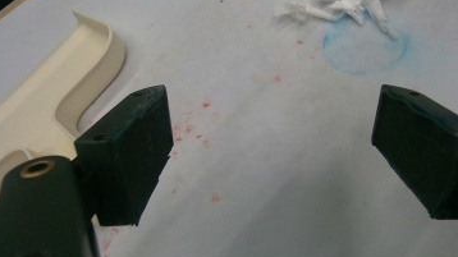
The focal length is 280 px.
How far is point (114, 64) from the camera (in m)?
0.203
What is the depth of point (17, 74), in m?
0.256
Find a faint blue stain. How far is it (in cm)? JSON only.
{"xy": [362, 53], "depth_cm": 15.5}
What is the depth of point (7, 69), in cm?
26.6
